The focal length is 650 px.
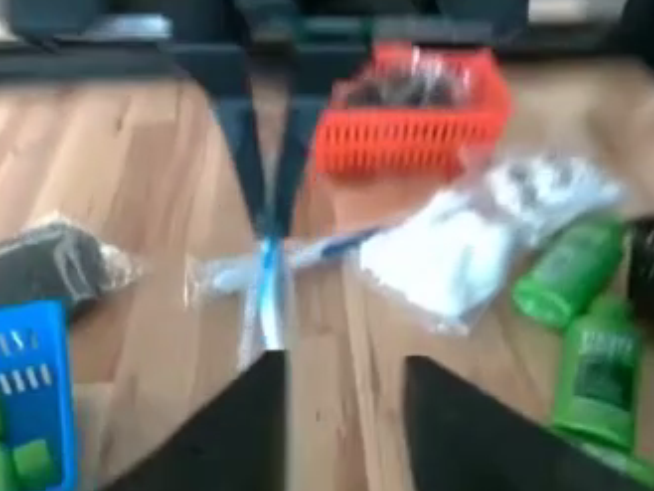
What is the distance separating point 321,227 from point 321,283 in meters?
0.060

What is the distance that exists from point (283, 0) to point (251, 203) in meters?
0.077

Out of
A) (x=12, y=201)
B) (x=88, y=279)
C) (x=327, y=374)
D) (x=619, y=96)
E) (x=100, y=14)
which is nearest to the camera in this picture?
(x=100, y=14)

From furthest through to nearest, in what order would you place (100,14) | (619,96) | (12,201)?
(619,96)
(12,201)
(100,14)

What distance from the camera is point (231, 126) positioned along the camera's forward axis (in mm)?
250

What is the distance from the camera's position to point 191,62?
0.238 metres

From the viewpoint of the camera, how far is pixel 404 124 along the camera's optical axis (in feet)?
1.584

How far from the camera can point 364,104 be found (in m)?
0.511

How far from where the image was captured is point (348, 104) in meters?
0.512

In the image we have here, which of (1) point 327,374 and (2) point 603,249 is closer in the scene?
(1) point 327,374

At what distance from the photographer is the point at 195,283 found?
0.415 m

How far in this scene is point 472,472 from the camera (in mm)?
74

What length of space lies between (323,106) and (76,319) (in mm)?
230

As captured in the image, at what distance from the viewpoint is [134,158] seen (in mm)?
534

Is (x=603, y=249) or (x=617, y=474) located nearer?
(x=617, y=474)

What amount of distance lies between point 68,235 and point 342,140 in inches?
8.28

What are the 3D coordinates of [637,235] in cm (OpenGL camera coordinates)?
(17.2, 0.5, -37.0)

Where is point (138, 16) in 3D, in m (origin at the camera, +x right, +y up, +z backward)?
(-0.070, 0.084, -0.238)

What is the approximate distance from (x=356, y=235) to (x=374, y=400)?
0.132 metres

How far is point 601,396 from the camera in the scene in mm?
316

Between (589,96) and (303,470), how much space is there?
47.2 centimetres

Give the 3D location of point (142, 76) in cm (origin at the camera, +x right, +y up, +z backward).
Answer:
(-18.8, 17.1, -65.2)
